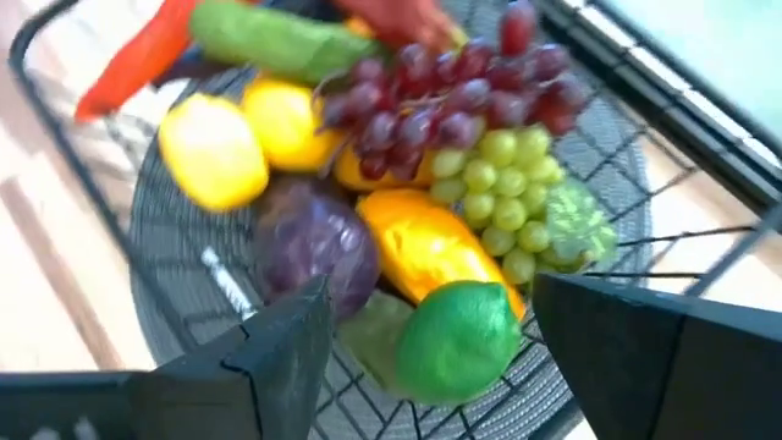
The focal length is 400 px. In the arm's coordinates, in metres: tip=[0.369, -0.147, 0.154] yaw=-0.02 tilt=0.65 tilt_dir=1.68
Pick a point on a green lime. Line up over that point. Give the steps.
Green lime: at (460, 340)
Going straight down, the gripper lands at: (437, 307)
Gap right in the image ≈ 0.009 m
Gap up in the image ≈ -0.014 m
Image right, in the arm's axes = (cos(yaw), sin(yaw)) = (cos(-0.02), sin(-0.02)) = (1.000, -0.020)
Image up, in the arm's axes = (-sin(yaw), cos(yaw)) = (0.020, 1.000)
Move = gap right × image right + gap up × image up = 0.009 × (1.000, -0.020) + (-0.014) × (0.020, 1.000) = (0.009, -0.014) m
Target = tip + move = (0.369, -0.147) + (0.009, -0.014) = (0.378, -0.161) m
Distance to move = √(0.009² + (-0.014)²) = 0.017 m
Lined up before the move (within 0.02 m)? 0.017 < 0.02, so yes
